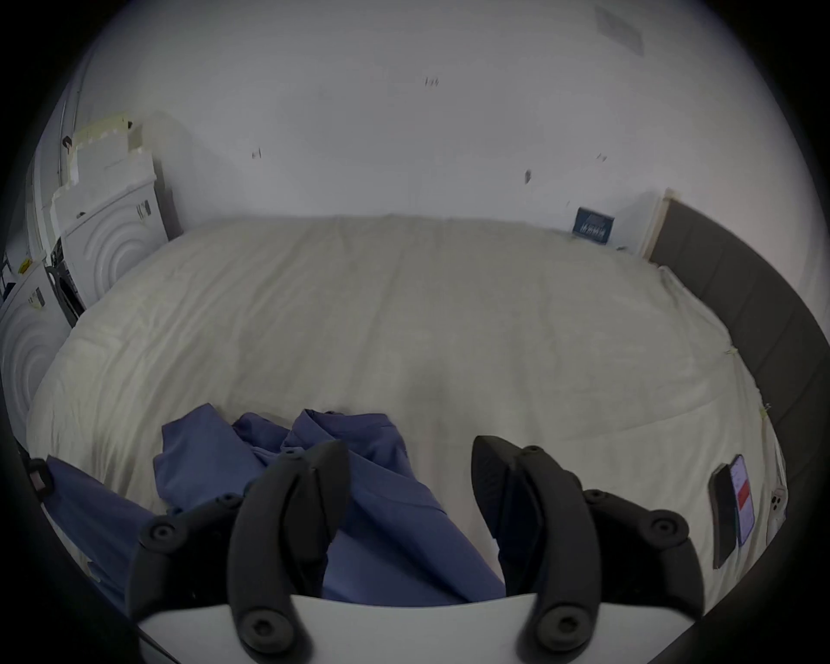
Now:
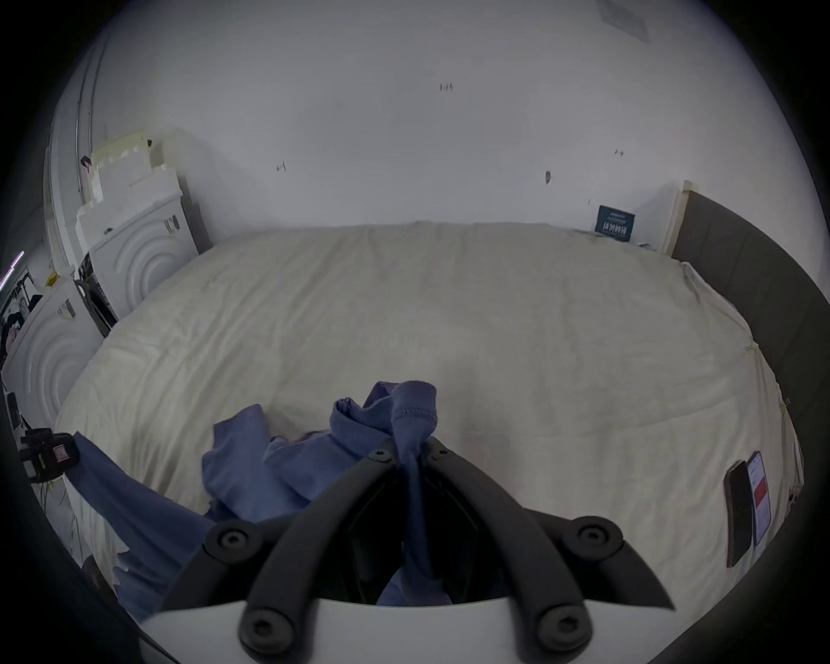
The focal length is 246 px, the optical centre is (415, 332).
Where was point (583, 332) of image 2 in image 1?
[562, 331]
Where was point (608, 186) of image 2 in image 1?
[587, 190]
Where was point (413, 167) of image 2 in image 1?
[391, 159]
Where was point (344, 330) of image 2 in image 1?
[308, 322]
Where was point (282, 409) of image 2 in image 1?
[239, 408]
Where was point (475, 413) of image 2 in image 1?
[449, 415]
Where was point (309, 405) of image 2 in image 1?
[267, 404]
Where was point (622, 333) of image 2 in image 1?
[601, 333]
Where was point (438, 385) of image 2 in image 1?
[407, 384]
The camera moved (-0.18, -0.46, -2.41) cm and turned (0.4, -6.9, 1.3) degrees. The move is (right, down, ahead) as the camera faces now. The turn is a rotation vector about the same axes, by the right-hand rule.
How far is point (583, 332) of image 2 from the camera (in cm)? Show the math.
In image 1: (562, 331)
Lens distortion: too large to triangulate
Depth by eye ≈ 31.4 cm
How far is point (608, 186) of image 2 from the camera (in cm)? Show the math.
In image 1: (587, 190)
Lens distortion: too large to triangulate
Depth by eye ≈ 59.1 cm
